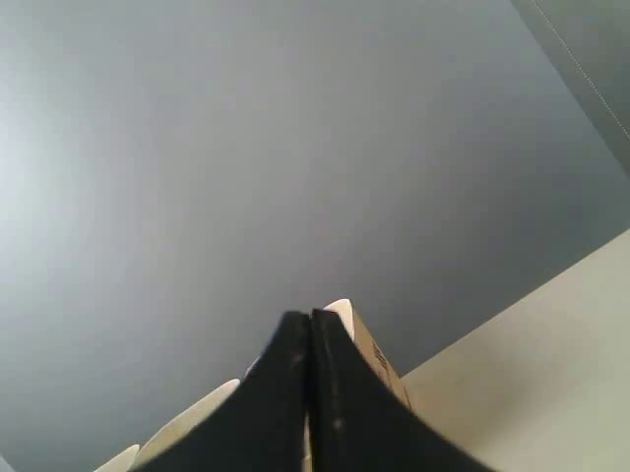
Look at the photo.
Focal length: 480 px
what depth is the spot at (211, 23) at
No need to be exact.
~95 centimetres
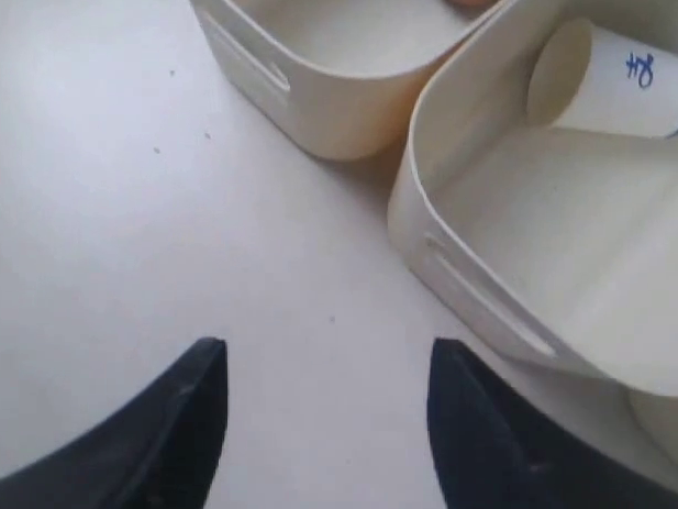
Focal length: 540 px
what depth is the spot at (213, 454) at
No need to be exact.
~11 centimetres
